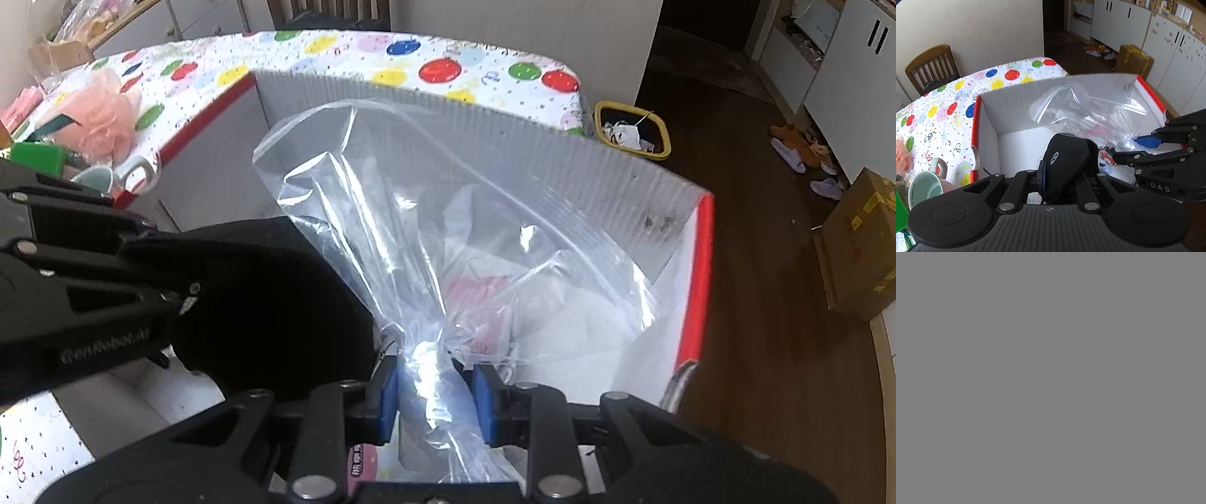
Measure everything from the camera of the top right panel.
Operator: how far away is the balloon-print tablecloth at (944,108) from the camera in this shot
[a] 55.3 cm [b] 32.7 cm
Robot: [b] 32.7 cm
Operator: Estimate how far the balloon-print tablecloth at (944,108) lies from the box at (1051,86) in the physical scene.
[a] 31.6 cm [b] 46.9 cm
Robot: [a] 31.6 cm
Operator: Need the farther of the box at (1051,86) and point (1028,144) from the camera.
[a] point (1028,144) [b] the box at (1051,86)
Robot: [a] point (1028,144)
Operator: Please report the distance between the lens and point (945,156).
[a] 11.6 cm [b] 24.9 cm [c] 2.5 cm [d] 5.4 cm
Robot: [b] 24.9 cm
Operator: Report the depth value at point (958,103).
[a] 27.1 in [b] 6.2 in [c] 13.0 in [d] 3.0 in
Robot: [c] 13.0 in
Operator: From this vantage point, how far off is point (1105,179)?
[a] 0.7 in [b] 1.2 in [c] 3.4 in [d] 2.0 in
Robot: [c] 3.4 in
